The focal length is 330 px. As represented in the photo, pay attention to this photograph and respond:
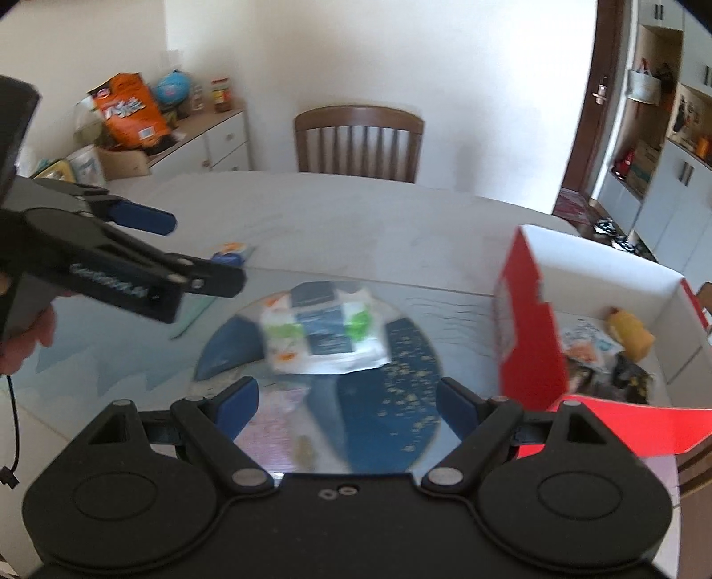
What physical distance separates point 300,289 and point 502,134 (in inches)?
43.38

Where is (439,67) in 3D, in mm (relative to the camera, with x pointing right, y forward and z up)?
(310, 886, 809)

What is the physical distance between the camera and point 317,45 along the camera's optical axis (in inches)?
35.05

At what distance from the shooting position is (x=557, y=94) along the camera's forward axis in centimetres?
83.1

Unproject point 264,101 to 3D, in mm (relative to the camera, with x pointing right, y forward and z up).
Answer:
(-322, 1067, 779)

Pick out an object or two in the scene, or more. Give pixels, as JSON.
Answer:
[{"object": "round glass turntable", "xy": [401, 356]}]

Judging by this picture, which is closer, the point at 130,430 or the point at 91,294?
the point at 130,430

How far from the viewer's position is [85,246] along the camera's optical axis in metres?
0.098

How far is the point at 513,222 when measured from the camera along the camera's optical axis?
0.522m

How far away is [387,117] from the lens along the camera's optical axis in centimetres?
100.2

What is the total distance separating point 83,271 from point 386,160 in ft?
3.890

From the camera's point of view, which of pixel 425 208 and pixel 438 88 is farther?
pixel 438 88

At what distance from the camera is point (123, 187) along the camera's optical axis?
25.24 inches

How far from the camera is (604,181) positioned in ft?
6.908

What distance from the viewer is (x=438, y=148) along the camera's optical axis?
1108mm

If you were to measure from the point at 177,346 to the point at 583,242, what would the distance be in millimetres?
464

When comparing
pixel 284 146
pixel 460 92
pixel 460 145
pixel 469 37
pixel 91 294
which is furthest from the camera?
pixel 284 146

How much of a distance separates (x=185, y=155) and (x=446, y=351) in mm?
895
